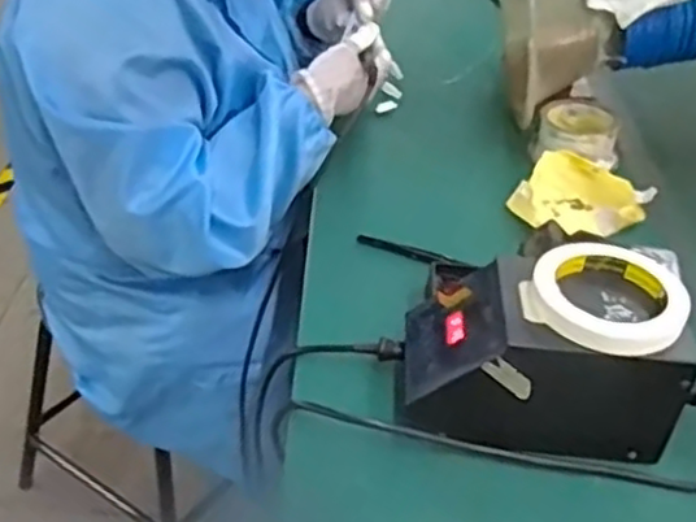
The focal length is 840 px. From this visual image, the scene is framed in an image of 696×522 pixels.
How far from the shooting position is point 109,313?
40.22 inches

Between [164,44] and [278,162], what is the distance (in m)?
0.158

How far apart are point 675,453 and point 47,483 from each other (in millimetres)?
1250

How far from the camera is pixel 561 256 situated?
61.1 cm

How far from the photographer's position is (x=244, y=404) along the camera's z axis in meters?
1.000

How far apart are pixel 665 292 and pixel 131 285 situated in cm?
62.6

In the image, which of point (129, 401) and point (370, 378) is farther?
point (129, 401)

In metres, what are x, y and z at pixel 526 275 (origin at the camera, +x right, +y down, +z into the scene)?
(0.128, 0.011, 0.604)

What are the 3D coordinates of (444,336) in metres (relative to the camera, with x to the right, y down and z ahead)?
(0.070, 0.055, 0.610)

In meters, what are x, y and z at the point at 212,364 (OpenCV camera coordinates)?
(-0.161, 0.122, 0.986)

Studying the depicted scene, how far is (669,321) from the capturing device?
1.844 feet

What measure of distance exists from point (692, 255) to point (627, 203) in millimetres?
80

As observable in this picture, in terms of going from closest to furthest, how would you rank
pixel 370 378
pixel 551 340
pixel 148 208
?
pixel 551 340
pixel 370 378
pixel 148 208

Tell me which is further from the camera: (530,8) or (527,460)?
(530,8)

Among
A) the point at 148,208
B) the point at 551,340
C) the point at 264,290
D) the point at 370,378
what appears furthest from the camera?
the point at 264,290

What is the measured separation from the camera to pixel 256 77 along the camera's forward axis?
0.891 meters

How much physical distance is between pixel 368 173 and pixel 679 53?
1.211ft

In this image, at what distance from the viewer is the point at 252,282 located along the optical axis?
978mm

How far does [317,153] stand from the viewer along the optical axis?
88.4cm

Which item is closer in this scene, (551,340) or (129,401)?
(551,340)

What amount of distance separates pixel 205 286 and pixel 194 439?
195 mm

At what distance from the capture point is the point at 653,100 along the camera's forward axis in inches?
42.38

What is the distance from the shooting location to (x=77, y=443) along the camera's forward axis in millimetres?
1568
